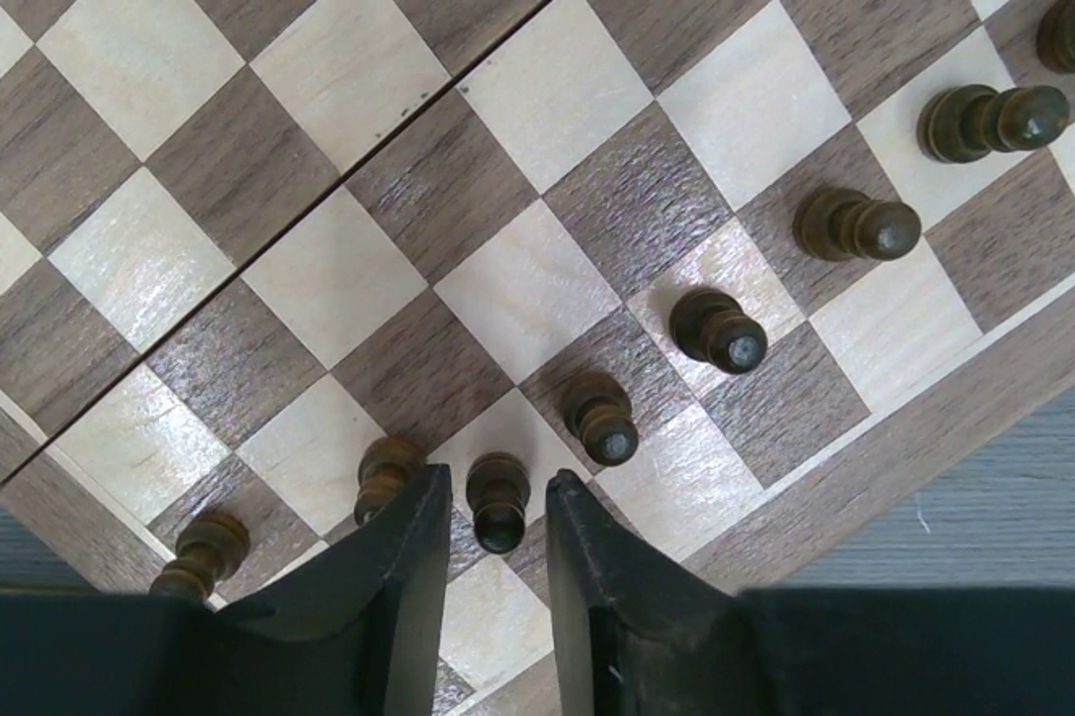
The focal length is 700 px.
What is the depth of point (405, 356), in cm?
15.9
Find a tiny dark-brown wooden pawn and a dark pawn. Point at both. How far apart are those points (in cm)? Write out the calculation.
Tiny dark-brown wooden pawn: pixel (848, 226), depth ≈ 13.4 cm
Dark pawn: pixel (978, 120), depth ≈ 13.4 cm
Difference in the image plane ≈ 3.3 cm
Depth difference = 13.4 - 13.4 = 0.0 cm
Total distance = sqrt(difference in the image plane^2 + depth difference^2) = sqrt(3.3^2 + 0.0^2) = 3.3 cm
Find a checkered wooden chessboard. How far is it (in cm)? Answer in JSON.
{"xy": [590, 185], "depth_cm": 14.9}
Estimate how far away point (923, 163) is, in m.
0.150
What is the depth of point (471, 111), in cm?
14.4
